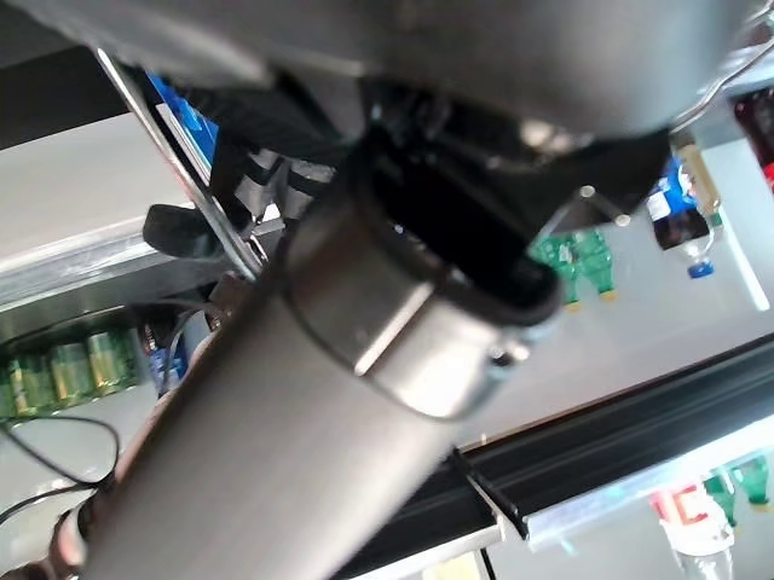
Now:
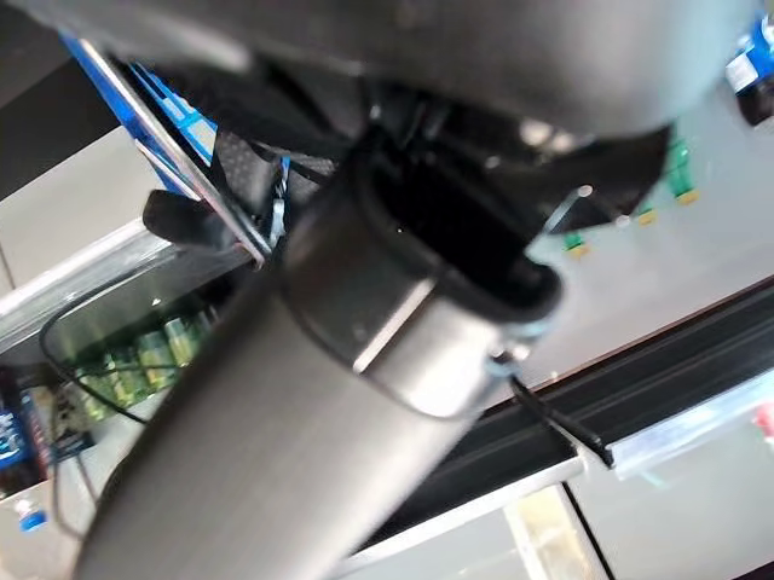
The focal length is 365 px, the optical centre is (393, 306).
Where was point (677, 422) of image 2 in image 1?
[584, 500]
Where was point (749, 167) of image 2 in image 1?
[659, 276]
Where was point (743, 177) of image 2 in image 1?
[653, 283]
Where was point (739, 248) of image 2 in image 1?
[646, 343]
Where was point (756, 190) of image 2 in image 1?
[663, 296]
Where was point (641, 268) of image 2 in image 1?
[565, 349]
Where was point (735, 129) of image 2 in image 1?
[652, 248]
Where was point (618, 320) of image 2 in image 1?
[542, 394]
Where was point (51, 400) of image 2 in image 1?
out of view
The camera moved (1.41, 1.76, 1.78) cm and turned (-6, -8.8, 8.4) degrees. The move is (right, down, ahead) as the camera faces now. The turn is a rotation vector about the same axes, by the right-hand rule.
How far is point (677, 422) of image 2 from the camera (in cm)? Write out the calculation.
Same point in image 1: (584, 500)
Lens distortion: small
Corrected for the turn = (584, 500) rotated by (6, 8.8, -8.4) degrees = (677, 435)
Parallax in y = 435 - 422 = 13 px
Pixels from centre = 435 - 306 = 129 px
Depth = (focal length × move down - pixels from centre × move ahead) / parallax = (365 × 1.76 - 129 × 1.78) / 13 = (642.4 - 229.62) / 13 = 412.78 / 13 = 31.8 cm
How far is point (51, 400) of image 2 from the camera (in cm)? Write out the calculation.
Same point in image 1: out of view, so can't triangulate
Depth ≈ 65.1 cm
